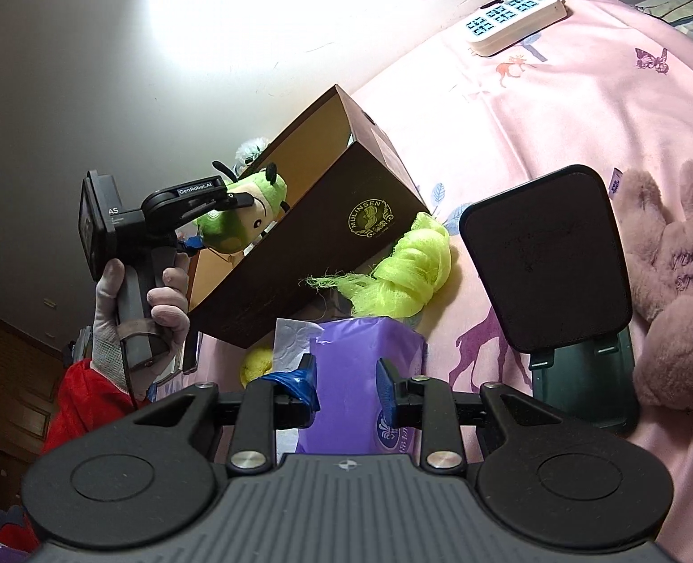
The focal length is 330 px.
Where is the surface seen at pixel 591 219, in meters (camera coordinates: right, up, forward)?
(0.103, 0.026, 0.112)

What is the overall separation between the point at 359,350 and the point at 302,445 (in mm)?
83

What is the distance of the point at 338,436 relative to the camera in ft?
0.69

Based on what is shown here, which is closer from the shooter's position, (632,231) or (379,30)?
(632,231)

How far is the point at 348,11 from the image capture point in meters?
0.48

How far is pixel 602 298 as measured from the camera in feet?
0.40

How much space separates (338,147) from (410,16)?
33.8 cm

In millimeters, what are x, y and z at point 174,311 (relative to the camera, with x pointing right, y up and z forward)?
(-150, -26, 264)

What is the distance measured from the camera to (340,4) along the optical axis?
0.47 meters

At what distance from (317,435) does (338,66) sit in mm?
660

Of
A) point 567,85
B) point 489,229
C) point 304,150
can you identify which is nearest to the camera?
point 489,229

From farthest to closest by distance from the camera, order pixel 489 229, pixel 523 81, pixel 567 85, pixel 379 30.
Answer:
pixel 379 30
pixel 523 81
pixel 567 85
pixel 489 229

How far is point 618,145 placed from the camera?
19.9cm

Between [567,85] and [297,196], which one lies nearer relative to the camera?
[567,85]

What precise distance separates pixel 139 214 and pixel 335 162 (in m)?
0.19

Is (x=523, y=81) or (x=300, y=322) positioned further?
(x=523, y=81)

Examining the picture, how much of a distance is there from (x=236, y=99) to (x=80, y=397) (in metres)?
0.65

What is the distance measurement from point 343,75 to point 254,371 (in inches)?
23.27

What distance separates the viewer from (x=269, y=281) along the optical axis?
361mm

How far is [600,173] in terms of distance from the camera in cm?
20.9

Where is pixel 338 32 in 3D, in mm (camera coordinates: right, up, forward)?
(-17, 486, 522)

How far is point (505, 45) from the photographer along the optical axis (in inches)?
13.89

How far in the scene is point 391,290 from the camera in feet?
0.89
